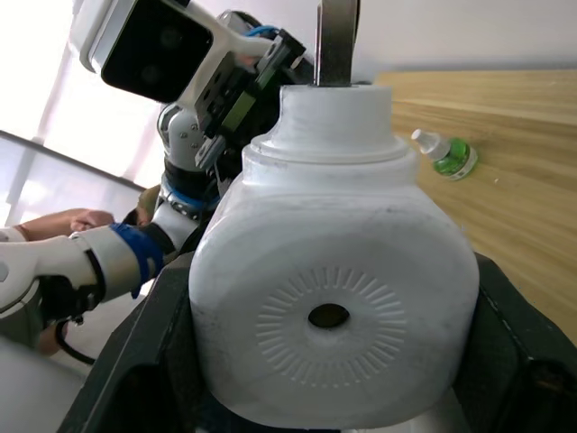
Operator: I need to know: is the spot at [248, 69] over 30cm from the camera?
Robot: no
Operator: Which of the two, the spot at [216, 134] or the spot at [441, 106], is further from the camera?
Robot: the spot at [441, 106]
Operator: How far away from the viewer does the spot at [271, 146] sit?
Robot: approximately 7.0cm
